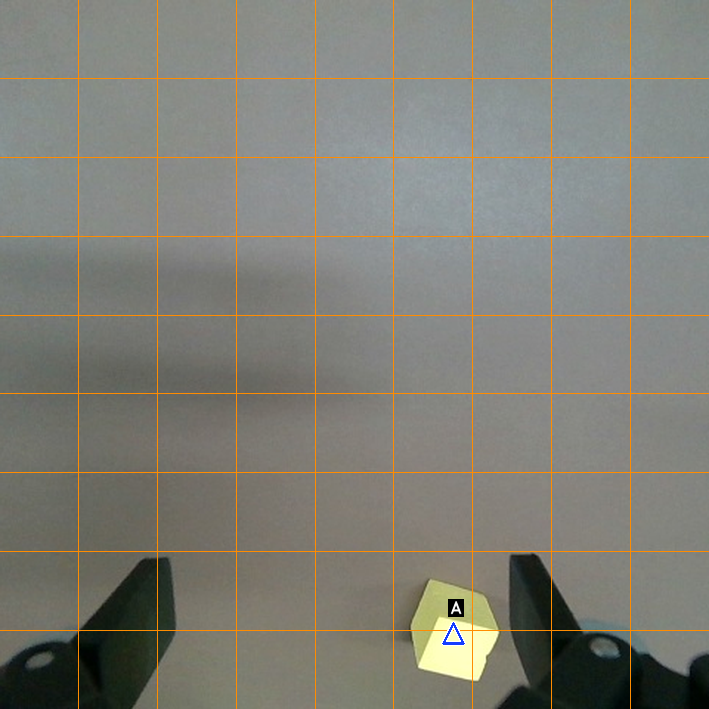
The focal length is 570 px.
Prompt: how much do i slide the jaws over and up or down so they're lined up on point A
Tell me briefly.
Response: About 83 millimetres right and 239 millimetres down.

